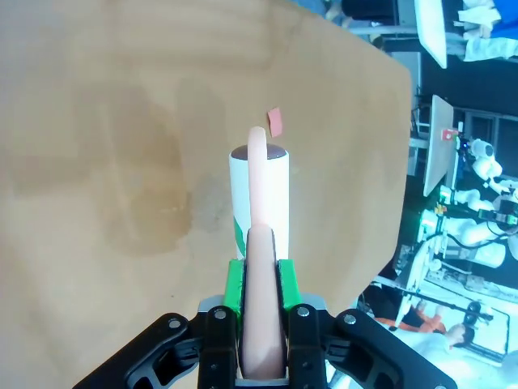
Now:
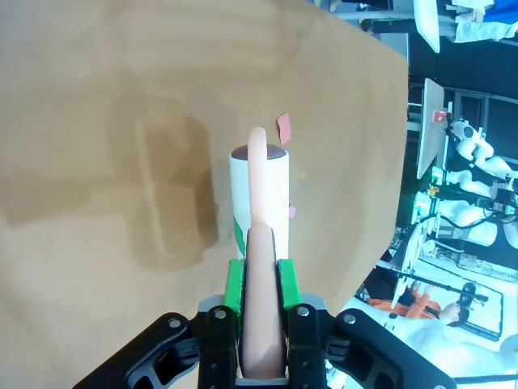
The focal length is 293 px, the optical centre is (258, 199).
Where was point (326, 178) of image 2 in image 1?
[319, 176]
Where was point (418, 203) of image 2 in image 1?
[425, 221]
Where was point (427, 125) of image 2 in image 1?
[435, 142]
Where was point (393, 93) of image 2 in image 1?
[394, 102]
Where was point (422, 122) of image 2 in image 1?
[430, 139]
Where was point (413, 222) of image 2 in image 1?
[419, 240]
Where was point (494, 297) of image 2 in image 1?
[501, 318]
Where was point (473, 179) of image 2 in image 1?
[482, 198]
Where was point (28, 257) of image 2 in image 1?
[20, 205]
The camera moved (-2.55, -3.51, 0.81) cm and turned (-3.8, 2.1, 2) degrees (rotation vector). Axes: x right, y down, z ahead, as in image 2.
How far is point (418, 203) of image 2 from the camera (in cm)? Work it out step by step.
Match in image 1: (425, 221)
Lens distortion: too large to triangulate
Estimated depth ≈ 168.9 cm
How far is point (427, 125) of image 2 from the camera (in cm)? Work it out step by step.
Match in image 1: (435, 142)
Lens distortion: too large to triangulate
Estimated depth ≈ 148.6 cm
